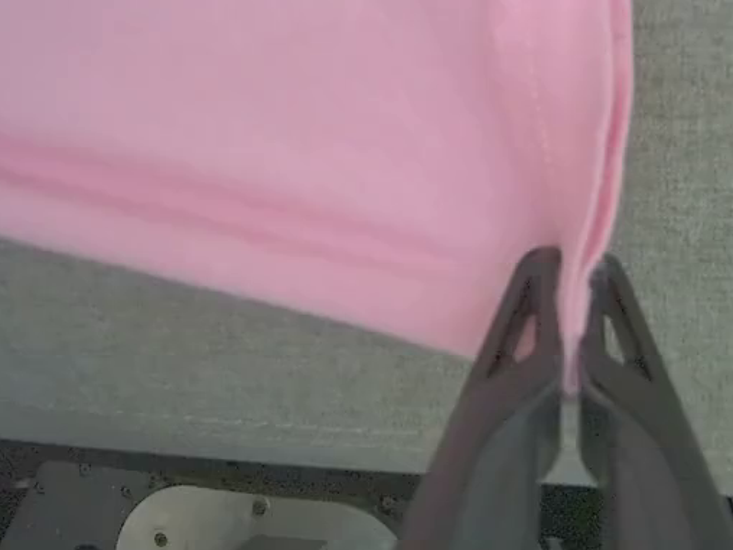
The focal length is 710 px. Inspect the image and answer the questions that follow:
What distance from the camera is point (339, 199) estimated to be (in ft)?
0.435

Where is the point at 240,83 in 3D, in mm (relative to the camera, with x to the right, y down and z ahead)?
(-22, -34, 134)

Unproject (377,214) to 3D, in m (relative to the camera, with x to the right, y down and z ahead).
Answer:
(0.002, -0.011, 0.131)

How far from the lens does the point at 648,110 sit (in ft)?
0.382

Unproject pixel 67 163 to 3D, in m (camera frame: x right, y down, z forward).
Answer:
(-0.054, -0.021, 0.148)

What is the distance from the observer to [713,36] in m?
0.110

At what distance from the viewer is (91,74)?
14.3 centimetres

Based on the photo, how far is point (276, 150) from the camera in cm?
13.5

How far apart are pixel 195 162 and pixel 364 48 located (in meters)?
0.038

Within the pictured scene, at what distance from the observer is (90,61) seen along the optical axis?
0.143 m

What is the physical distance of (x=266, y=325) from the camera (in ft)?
0.513

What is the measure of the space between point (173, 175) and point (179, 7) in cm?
3.0

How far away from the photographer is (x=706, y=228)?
11.8 centimetres

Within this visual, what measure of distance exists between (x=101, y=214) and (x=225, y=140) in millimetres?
28

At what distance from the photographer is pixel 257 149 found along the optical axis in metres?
0.136

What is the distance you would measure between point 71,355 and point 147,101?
64 millimetres

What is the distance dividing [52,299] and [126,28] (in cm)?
6.4

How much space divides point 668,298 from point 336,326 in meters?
0.066
